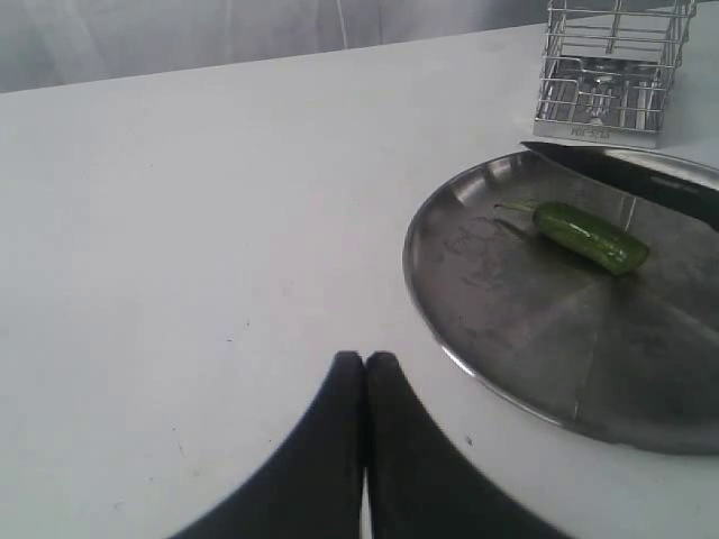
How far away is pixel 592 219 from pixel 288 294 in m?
0.199

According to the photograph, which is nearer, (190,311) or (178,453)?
(178,453)

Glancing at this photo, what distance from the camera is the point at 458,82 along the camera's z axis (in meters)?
0.608

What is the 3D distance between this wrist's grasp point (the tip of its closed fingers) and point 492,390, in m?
0.173

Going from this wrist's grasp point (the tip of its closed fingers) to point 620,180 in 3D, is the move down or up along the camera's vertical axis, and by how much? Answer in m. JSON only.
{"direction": "up", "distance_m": 0.078}

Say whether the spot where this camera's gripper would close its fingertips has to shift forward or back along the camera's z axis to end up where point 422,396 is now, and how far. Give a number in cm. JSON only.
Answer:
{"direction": "forward", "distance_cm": 16.2}

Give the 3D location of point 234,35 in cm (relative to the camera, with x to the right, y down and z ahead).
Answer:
(-16.0, -27.1, 72.1)

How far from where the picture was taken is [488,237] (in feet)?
1.212

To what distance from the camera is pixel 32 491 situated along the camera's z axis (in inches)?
10.31

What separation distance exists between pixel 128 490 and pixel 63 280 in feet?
0.601

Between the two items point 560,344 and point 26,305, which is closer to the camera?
point 560,344

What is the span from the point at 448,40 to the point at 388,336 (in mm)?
526

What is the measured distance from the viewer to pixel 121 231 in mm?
425

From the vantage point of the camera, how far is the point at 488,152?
477 millimetres

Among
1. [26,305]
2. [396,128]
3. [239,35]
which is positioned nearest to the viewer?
[26,305]

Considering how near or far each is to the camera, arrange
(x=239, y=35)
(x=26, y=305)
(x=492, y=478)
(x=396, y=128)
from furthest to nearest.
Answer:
(x=239, y=35), (x=396, y=128), (x=26, y=305), (x=492, y=478)

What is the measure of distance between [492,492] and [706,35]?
76.7 centimetres

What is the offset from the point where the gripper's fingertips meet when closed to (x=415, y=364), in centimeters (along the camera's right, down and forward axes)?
(2.9, 3.3, 17.8)

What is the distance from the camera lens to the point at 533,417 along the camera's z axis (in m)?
0.267

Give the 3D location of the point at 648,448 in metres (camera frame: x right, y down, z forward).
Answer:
(0.127, 0.089, 0.244)

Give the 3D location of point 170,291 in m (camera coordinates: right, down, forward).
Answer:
(-0.124, 0.031, 0.366)

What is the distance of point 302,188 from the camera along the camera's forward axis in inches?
17.93

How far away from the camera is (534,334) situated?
1.000 feet

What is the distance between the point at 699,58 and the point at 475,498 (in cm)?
68.8

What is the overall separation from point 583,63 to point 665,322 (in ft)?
1.226

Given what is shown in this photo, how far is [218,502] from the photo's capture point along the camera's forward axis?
25.0 cm

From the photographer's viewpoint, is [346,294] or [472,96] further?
[472,96]
